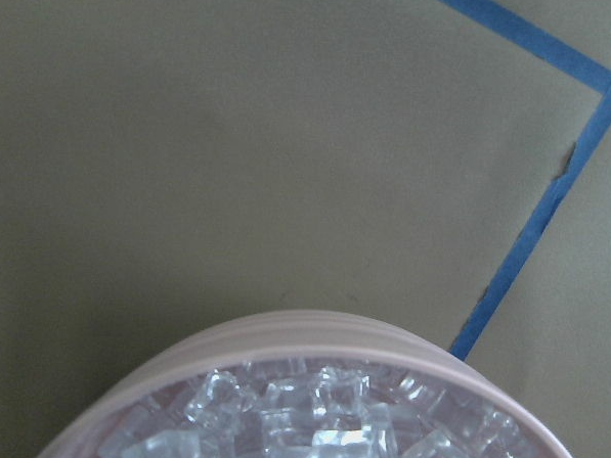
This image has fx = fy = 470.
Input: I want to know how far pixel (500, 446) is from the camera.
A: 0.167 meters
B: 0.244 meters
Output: A: 0.167 meters
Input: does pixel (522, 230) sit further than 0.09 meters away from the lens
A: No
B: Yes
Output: B: Yes
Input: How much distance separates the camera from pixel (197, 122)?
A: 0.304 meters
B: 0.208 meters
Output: B: 0.208 meters
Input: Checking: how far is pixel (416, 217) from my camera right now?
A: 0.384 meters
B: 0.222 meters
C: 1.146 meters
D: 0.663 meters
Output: B: 0.222 meters
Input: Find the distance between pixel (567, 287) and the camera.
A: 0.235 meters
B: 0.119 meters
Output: A: 0.235 meters
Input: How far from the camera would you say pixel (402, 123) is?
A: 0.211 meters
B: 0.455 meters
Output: A: 0.211 meters
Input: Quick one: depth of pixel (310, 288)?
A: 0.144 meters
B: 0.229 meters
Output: B: 0.229 meters
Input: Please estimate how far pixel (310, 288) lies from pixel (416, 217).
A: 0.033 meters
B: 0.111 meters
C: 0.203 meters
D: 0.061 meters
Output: D: 0.061 meters
